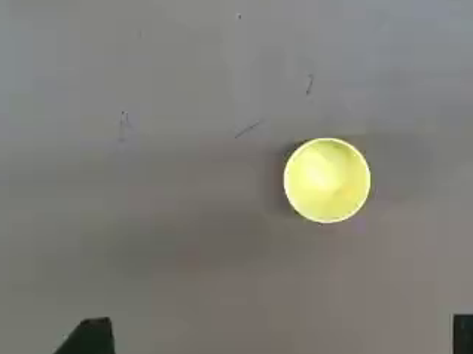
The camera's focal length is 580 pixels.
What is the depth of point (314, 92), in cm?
58.3
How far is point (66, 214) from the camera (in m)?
0.600
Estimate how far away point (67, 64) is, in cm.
58.5
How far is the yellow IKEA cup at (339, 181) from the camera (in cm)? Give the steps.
True size ≈ 8.0 cm
Edge pixels: (283, 181), (371, 181)
Apparent size = 371 - 283 = 88 px
Distance = focal length * true size / apparent size = 580 * 8.0 / 88 = 52.7 cm
